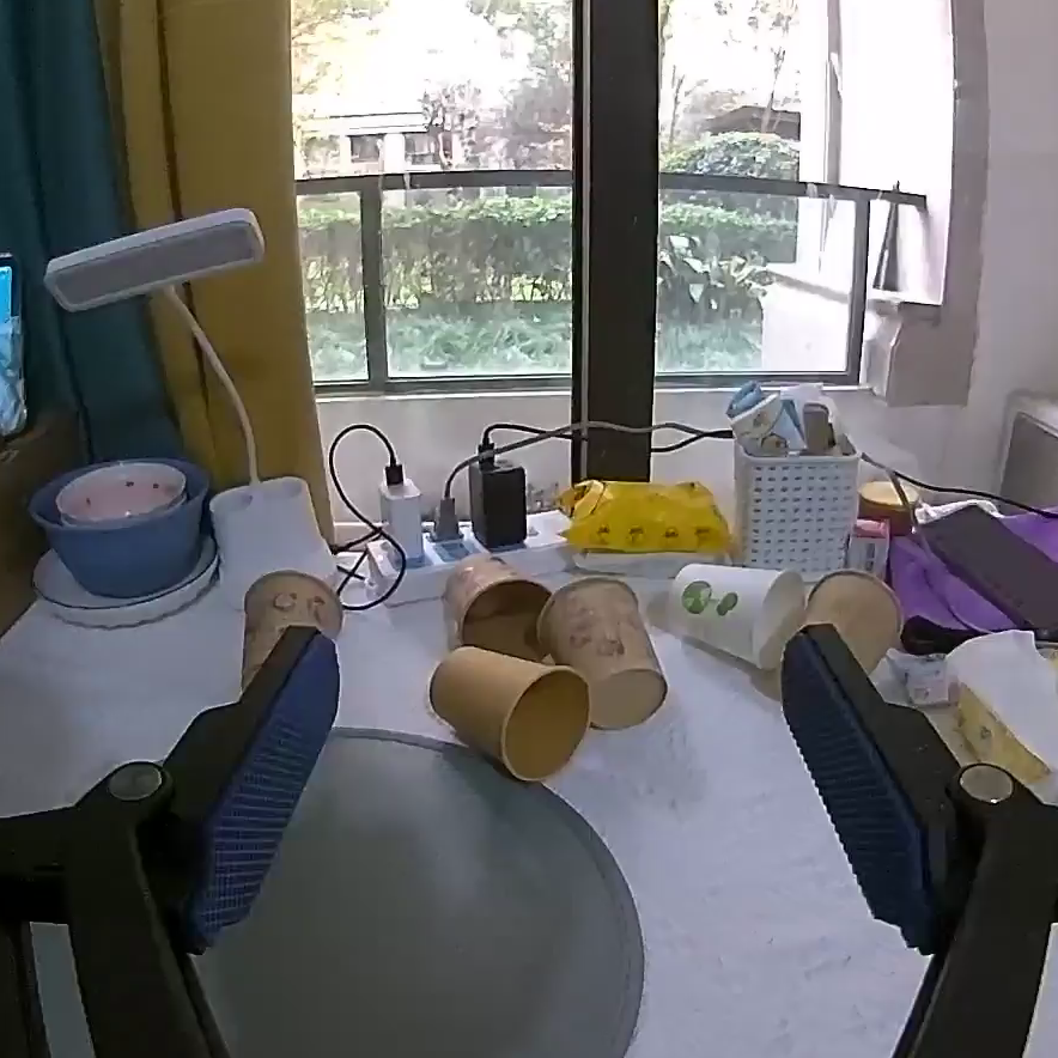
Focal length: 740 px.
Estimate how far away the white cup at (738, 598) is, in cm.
51.0
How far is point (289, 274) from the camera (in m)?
0.571
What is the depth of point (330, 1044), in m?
0.216
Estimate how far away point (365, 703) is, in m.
0.458
